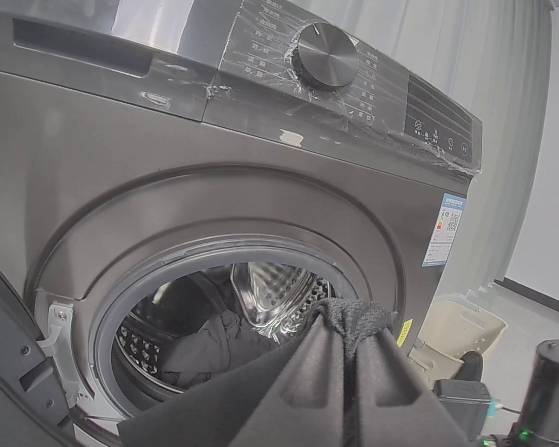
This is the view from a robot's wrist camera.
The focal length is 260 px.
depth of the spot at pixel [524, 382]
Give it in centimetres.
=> Maybe 75.0 centimetres.
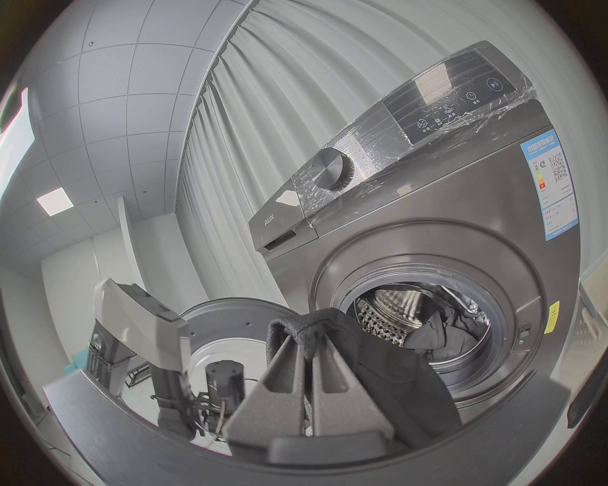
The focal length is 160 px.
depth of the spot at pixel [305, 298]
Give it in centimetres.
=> Maybe 38.3 centimetres.
